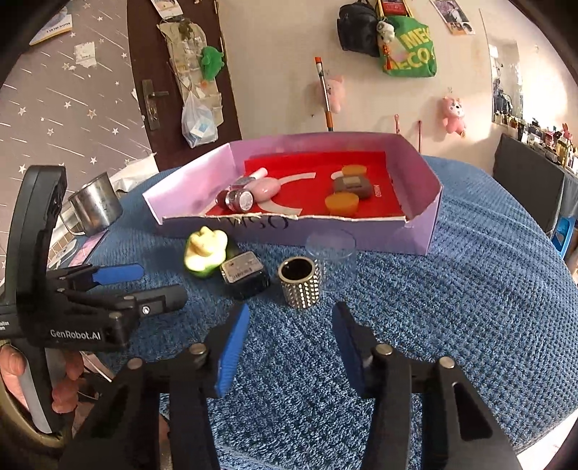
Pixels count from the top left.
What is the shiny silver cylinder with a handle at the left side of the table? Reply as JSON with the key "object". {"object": "mug"}
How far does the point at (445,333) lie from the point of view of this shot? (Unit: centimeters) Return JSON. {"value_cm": 11.6}
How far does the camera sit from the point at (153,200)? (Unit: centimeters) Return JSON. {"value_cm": 24.6}
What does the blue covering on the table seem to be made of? It seems to be made of woven fabric.
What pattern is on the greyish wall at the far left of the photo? It has small white stars scattered over it.
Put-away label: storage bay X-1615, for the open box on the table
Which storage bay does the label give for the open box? The label gives storage bay X-1615.
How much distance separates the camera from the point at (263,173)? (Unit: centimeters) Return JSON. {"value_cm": 36.1}
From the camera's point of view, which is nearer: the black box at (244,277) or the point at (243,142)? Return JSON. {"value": "black box at (244,277)"}
